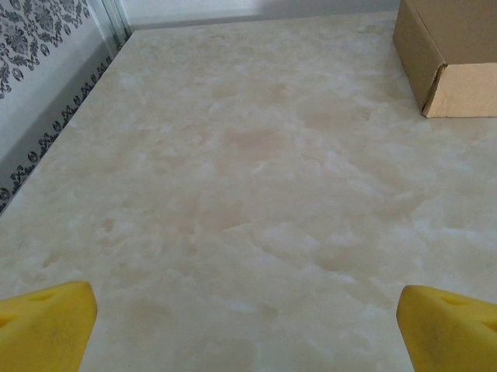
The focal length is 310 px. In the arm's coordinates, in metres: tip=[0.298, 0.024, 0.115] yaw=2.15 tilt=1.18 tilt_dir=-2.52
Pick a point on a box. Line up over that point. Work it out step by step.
Box: at (444, 38)
Going straight down, the gripper lands at: (262, 370)
Error right in the image ≈ 0.177 m
Error up in the image ≈ 0.250 m
Image right, in the arm's axes = (cos(yaw), sin(yaw)) = (cos(2.15), sin(2.15)) = (-0.547, 0.837)
Image up, in the arm's axes = (-sin(yaw), cos(yaw)) = (-0.837, -0.547)
Move = error right * image right + error up * image up = 0.177 * (-0.547, 0.837) + 0.250 * (-0.837, -0.547) = (-0.306, 0.011) m
New position = tip + move = (0.298, 0.024) + (-0.306, 0.011) = (-0.008, 0.035) m
Length of the move = sqrt((-0.306)^2 + 0.011^2) = 0.306 m
Already lined up (within 0.02 m)? 0.306 >= 0.02, so no
